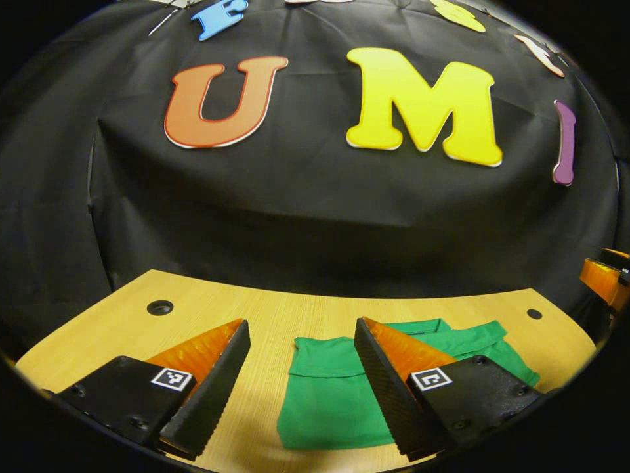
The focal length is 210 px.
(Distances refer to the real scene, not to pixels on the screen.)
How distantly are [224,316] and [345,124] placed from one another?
469mm

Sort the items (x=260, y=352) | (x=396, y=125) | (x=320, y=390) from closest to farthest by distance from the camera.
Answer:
(x=320, y=390)
(x=260, y=352)
(x=396, y=125)

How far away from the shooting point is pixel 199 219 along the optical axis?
0.423 metres

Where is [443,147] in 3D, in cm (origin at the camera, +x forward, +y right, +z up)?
(35.4, 28.0, 21.7)

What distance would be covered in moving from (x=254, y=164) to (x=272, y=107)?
14.4cm

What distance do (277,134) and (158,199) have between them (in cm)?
33.8

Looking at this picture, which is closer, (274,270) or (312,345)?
(312,345)

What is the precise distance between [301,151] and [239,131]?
141mm

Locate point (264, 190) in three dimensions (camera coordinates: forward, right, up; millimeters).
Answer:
(393, -99, 103)

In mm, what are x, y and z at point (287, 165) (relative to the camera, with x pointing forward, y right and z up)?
(380, -51, 154)

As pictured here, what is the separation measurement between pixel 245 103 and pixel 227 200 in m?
0.245

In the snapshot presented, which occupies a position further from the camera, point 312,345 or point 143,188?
point 143,188

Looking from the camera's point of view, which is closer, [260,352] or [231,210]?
[260,352]

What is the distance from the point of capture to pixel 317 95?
33.7 cm

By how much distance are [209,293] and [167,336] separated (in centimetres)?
15.3

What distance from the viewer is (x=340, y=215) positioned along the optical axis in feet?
1.335

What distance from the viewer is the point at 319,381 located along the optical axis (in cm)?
21.5

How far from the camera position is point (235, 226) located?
425 millimetres

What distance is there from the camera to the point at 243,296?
39.6 cm

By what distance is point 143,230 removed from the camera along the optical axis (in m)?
0.430

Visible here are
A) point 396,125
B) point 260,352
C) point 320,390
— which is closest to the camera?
point 320,390

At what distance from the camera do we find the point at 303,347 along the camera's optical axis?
282 mm

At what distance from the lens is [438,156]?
363 millimetres
